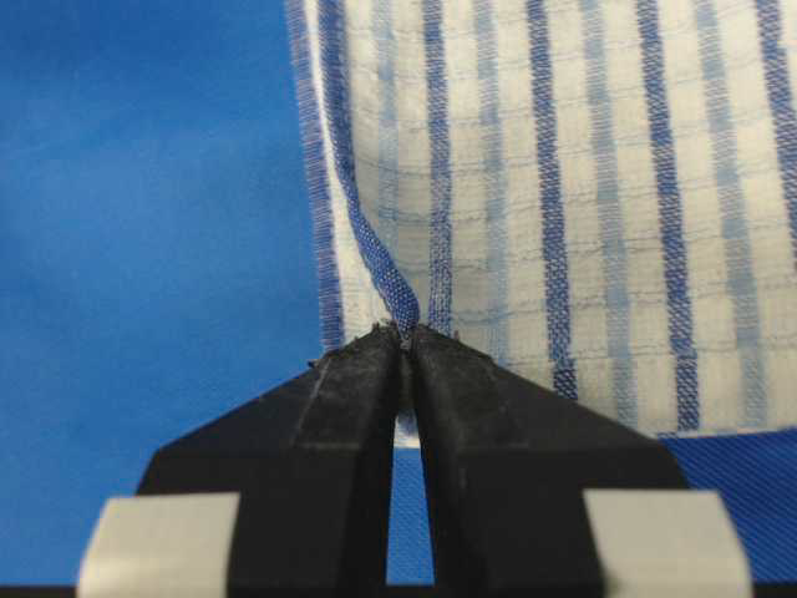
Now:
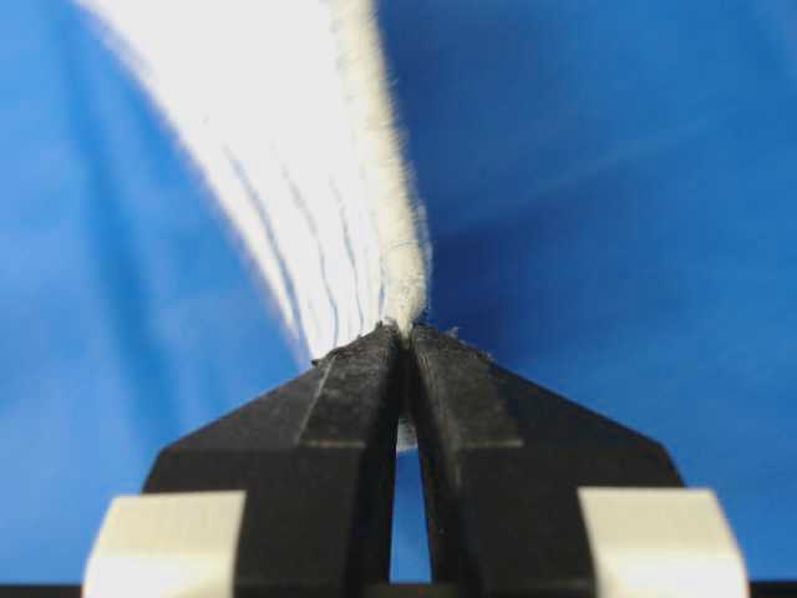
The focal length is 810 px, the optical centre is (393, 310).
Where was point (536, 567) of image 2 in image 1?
on the gripper
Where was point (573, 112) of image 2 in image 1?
out of view
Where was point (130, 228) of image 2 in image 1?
out of view
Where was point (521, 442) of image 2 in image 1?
on the gripper
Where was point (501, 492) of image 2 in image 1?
on the gripper
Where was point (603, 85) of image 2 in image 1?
out of view
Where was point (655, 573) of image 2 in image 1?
on the gripper
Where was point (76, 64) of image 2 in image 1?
out of view
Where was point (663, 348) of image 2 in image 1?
out of view
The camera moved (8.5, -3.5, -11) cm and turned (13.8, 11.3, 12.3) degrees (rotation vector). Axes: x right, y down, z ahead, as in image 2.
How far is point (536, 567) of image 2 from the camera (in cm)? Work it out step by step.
Match in image 1: it moves with the camera, so can't triangulate
Depth ≈ 7.8 cm
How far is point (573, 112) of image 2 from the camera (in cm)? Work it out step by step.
Match in image 1: out of view, so can't triangulate
Depth ≈ 32.7 cm
